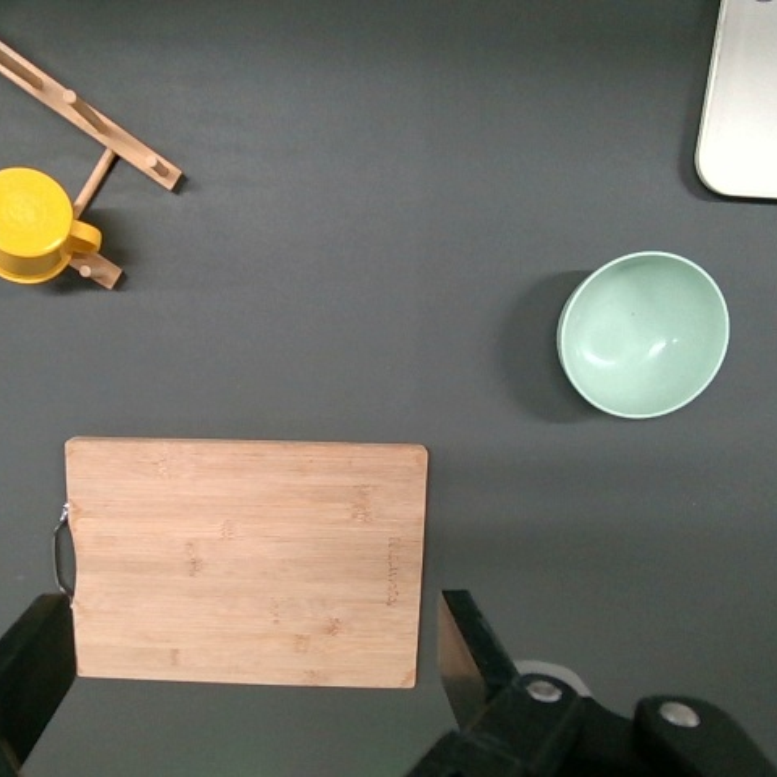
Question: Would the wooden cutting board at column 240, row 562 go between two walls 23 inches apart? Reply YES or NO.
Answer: YES

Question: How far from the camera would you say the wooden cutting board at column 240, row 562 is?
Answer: Somewhere near 592 millimeters.

